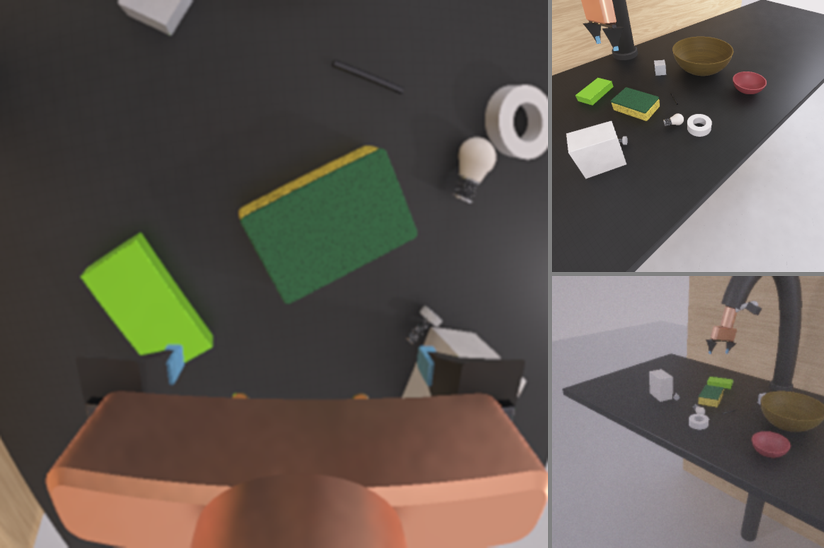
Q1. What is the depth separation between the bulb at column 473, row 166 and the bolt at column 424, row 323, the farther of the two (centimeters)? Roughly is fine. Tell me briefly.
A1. Roughly 5 centimeters farther from the camera.

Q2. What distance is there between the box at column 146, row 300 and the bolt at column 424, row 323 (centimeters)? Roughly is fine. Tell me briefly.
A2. Approximately 22 centimeters.

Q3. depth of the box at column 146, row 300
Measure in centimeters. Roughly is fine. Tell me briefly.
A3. Roughly 29 centimeters from the viewpoint.

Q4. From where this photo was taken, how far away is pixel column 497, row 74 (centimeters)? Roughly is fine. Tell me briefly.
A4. About 29 centimeters from the camera.

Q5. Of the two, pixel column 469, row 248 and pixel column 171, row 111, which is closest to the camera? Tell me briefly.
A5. Pixel column 171, row 111 is in front.

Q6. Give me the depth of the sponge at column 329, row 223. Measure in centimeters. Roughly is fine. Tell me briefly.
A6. I'd estimate 28 centimeters.

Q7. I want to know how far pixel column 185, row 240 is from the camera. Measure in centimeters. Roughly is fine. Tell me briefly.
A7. 30 centimeters, roughly.

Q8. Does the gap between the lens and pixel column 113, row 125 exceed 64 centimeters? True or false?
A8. false

